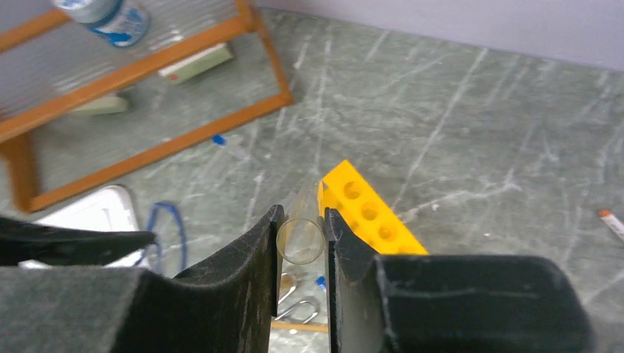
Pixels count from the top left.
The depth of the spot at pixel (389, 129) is 18.9 inches.
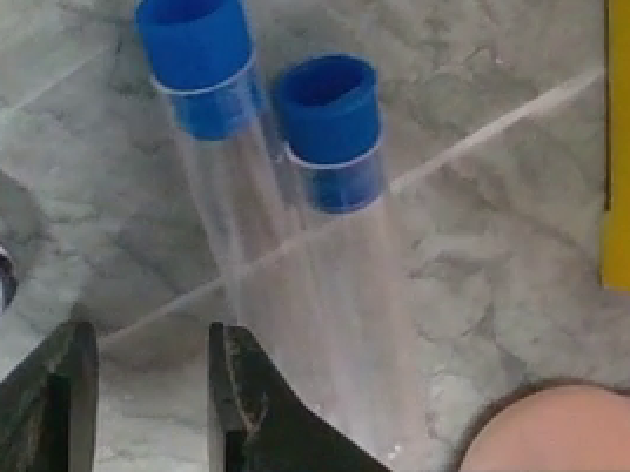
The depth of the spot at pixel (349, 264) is 5.9 inches.
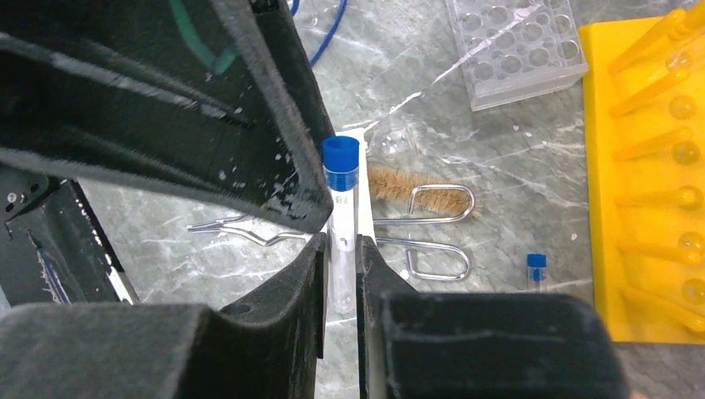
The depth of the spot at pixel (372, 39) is 12.1 inches.
